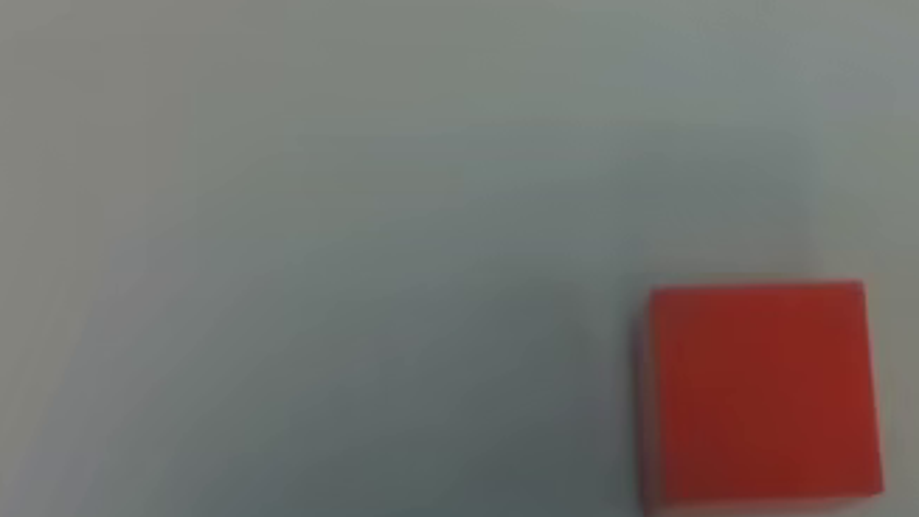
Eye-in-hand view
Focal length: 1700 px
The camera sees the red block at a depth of 303 millimeters.
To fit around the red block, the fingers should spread 41 millimeters.
